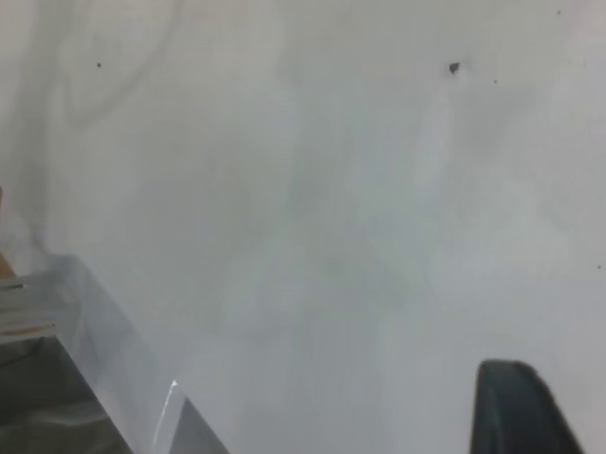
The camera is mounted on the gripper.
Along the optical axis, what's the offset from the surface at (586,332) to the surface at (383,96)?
The surface at (383,96) sits 6.0 centimetres further back.

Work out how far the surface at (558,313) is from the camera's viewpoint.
Somewhere near 26.9 centimetres.

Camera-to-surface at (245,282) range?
It's about 40.1 centimetres away.

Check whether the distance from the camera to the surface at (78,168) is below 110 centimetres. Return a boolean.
true

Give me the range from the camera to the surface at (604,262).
About 25.5 centimetres from the camera.

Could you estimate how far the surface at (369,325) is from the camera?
About 33.5 centimetres from the camera.

